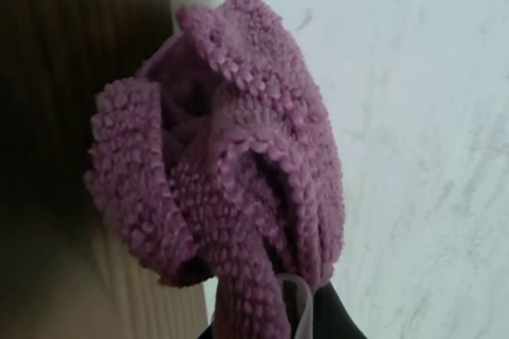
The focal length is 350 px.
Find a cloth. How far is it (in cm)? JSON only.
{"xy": [213, 178], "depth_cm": 7.4}
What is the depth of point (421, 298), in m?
0.226
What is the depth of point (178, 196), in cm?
7.5
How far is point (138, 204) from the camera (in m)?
0.073
